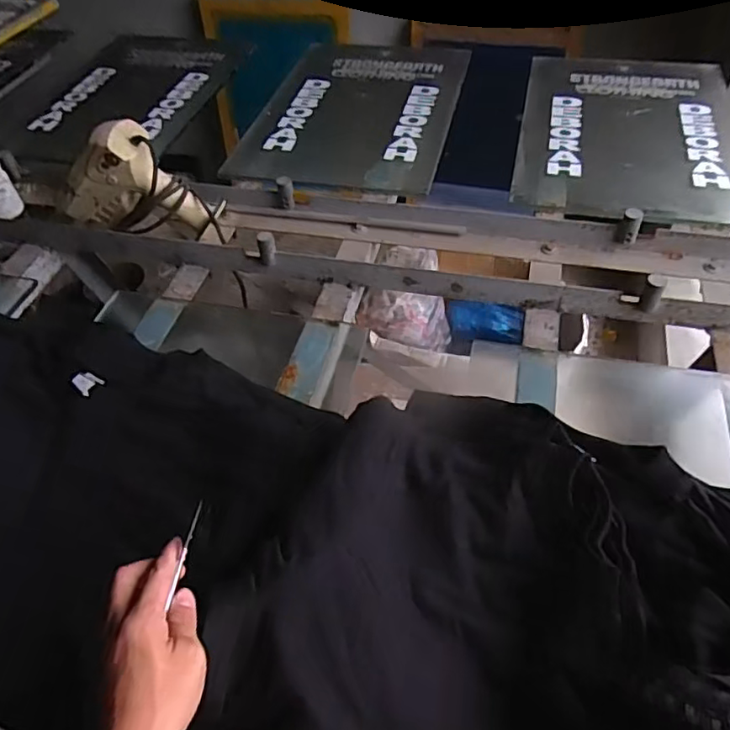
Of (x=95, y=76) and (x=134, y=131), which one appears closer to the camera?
(x=134, y=131)

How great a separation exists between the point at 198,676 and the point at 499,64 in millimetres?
1468

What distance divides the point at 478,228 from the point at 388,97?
0.546 m

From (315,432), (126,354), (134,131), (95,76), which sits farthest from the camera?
(95,76)

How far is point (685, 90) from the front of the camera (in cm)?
127.6

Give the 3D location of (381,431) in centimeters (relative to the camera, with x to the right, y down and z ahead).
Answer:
(1.7, 6.9, 61.4)

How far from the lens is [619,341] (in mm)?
2087

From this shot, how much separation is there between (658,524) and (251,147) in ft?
3.430

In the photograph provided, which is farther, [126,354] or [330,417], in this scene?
[126,354]

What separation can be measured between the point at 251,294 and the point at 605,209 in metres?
0.652

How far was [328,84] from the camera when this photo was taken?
4.654ft

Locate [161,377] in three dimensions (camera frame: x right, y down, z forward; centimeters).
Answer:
(-24.6, 1.5, 71.0)

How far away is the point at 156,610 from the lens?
0.409m

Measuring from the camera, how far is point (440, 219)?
0.991m

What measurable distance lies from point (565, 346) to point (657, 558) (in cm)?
118.9

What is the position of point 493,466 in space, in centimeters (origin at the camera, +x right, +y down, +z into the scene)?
(13.0, 10.3, 59.5)

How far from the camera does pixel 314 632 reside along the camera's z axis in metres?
0.461

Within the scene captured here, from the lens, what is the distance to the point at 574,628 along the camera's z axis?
47.6cm

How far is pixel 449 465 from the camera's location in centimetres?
60.3

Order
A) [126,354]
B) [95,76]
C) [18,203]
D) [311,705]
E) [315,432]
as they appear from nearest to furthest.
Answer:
[311,705] < [315,432] < [126,354] < [18,203] < [95,76]

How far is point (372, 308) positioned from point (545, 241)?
811 mm

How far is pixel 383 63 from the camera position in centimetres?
146.0

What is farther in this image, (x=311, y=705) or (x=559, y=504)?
(x=559, y=504)
